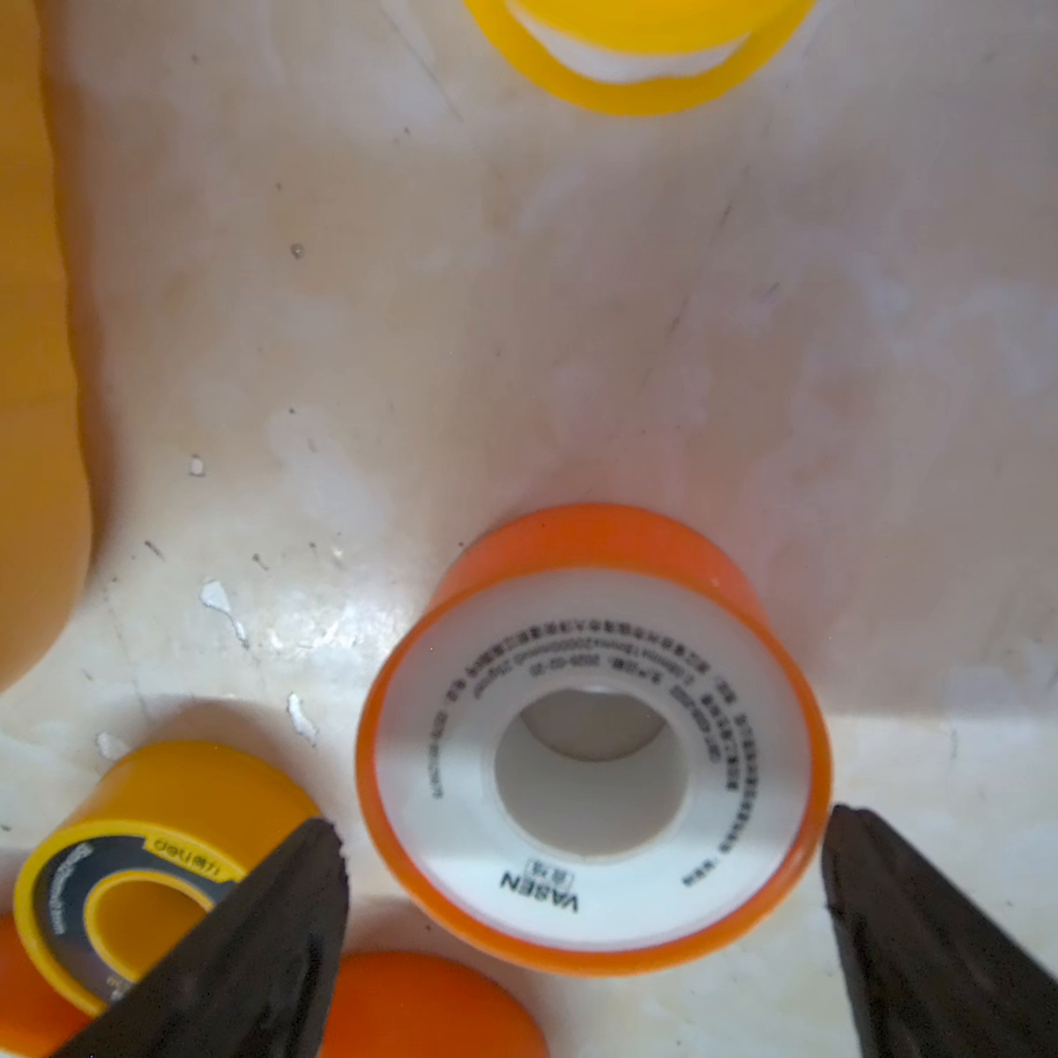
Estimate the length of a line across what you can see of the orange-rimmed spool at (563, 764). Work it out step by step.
True size ≈ 7.4 cm
Opposite edges: (389, 865), (777, 641)
Size in the image = sqrt((777 - 389)^2 + (865 - 641)^2) = 448 px
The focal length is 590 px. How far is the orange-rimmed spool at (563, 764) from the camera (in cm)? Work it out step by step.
Depth = focal length * true size / size in the image = 590 * 7.4 / 448 = 9.7 cm
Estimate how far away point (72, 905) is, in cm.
11.6
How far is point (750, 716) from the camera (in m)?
0.09
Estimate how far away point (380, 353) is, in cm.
9.9
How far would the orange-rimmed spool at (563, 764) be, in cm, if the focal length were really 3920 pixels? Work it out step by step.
Depth = focal length * true size / size in the image = 3920 * 7.4 / 448 = 64.8 cm
